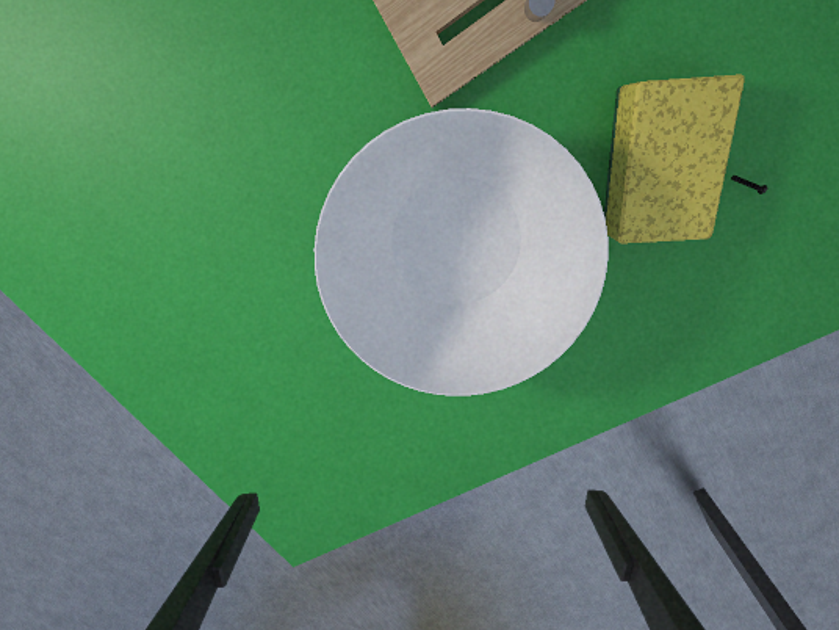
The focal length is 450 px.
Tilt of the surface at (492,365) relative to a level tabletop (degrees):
73
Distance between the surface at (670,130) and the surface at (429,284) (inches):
8.2
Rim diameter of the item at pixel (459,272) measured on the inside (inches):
7.7
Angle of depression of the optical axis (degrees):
68
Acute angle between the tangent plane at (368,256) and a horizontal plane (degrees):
45
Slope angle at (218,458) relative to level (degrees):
0
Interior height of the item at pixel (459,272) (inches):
3.1
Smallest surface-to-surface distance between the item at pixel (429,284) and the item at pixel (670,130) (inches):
1.2
